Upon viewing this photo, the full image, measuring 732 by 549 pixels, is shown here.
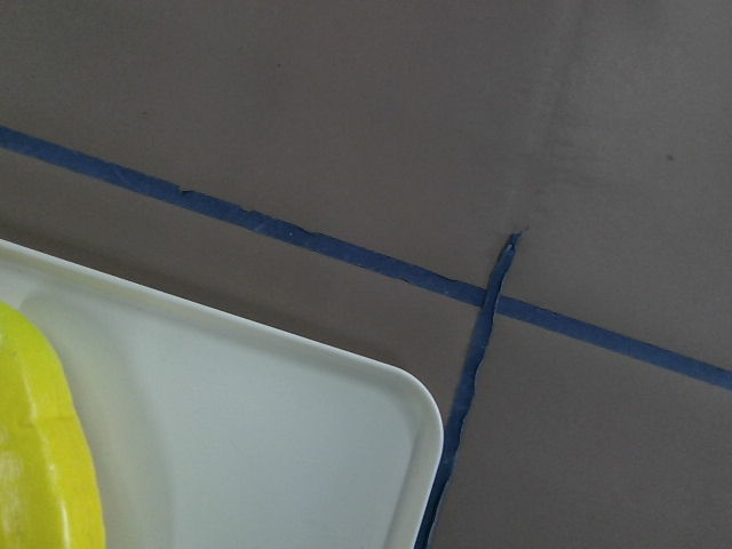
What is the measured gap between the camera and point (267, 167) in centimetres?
27.0

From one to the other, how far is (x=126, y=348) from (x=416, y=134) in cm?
18.0

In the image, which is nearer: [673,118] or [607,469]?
[607,469]

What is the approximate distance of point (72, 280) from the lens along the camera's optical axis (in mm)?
248

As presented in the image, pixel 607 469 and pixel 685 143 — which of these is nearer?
pixel 607 469

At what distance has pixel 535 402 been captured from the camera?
276mm

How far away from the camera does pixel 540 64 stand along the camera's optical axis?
11.66 inches

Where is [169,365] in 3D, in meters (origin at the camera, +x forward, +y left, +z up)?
(0.251, 0.093, -0.042)

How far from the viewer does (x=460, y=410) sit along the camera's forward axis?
0.270 metres

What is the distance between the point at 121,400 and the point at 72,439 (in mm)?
28

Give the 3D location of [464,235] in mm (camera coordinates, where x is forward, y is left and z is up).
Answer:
(280, -52, 22)

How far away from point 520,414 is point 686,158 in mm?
175

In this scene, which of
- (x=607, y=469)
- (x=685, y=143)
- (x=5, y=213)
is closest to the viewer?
(x=5, y=213)

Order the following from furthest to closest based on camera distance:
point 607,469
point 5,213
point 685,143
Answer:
1. point 685,143
2. point 607,469
3. point 5,213

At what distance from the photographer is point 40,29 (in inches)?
10.30

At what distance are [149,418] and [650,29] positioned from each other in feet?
1.130

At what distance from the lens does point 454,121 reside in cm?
28.6

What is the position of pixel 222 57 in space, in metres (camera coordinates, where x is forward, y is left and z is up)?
(0.272, 0.074, 0.113)

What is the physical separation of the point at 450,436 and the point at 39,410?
0.185m

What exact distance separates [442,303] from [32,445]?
19.1 centimetres

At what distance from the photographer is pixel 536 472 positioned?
27.2cm

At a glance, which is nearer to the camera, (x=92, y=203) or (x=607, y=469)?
(x=92, y=203)

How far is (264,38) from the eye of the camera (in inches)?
10.88
